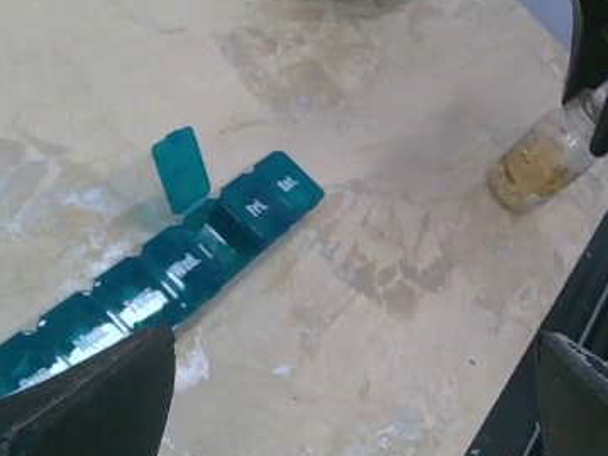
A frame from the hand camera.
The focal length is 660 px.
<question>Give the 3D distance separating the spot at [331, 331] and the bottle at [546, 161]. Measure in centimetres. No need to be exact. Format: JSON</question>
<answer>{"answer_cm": 20}</answer>
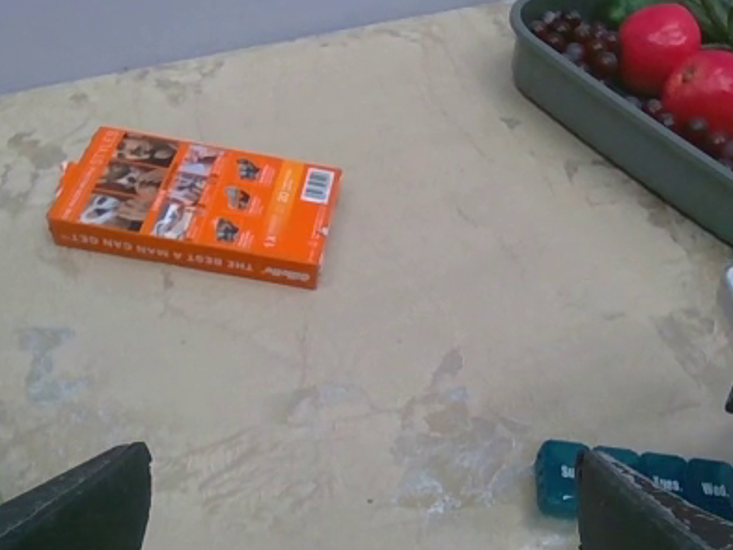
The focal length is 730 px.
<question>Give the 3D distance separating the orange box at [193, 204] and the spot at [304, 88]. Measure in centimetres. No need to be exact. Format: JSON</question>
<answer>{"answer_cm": 20}</answer>
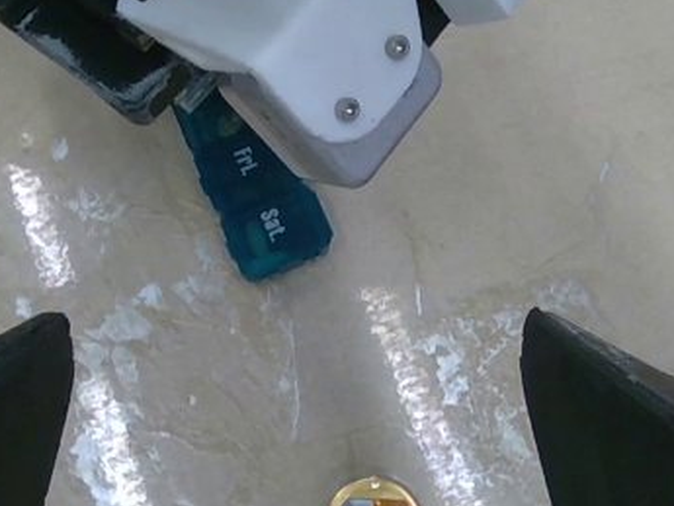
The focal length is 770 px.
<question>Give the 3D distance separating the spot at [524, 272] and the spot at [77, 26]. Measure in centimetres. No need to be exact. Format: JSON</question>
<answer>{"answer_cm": 20}</answer>
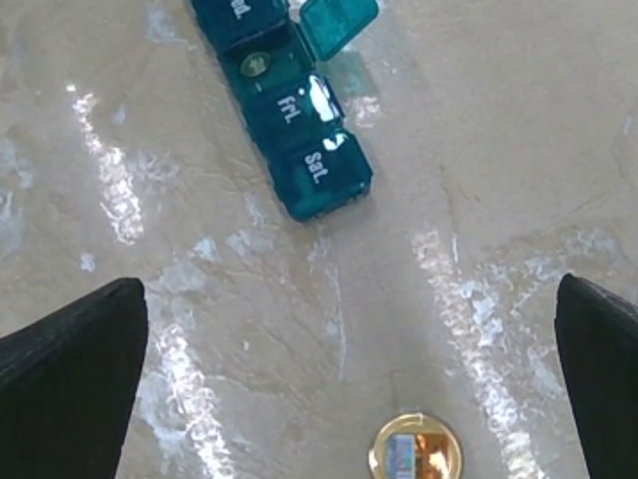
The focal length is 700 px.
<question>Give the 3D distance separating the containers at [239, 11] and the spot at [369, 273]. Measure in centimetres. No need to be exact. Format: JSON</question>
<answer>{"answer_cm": 13}</answer>
